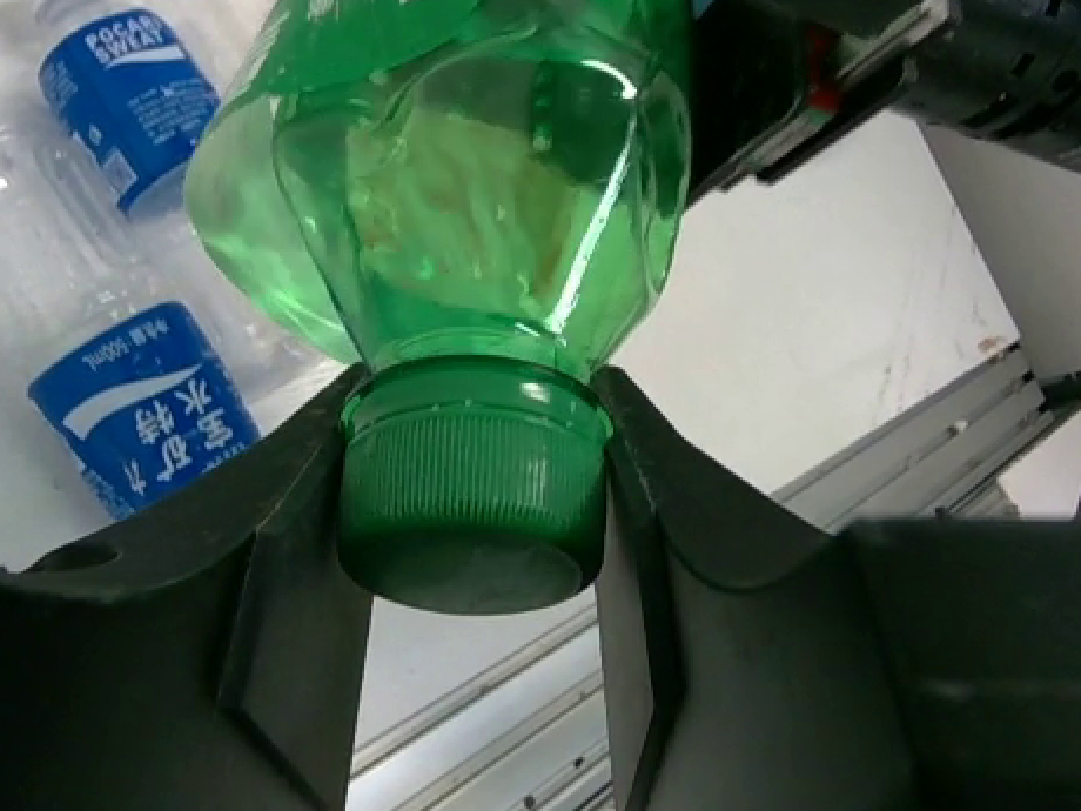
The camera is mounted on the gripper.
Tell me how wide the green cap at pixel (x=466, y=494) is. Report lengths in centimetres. around 2.7 centimetres
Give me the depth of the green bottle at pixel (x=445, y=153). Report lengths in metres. around 0.132 metres
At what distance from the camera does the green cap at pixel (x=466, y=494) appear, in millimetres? around 101 millimetres
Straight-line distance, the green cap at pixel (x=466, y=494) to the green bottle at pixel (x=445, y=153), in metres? around 0.053 metres
